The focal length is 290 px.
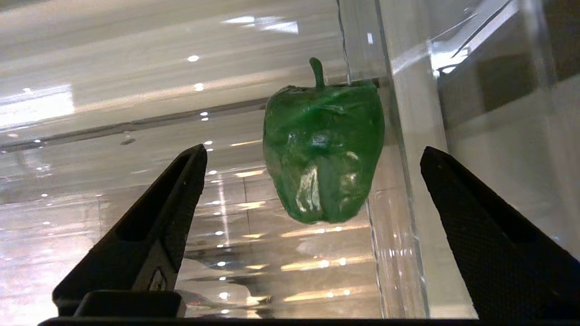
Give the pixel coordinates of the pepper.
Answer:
(322,150)

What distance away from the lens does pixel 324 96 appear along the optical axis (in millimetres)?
154

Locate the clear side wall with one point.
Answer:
[408,181]

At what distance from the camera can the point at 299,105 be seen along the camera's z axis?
0.506ft
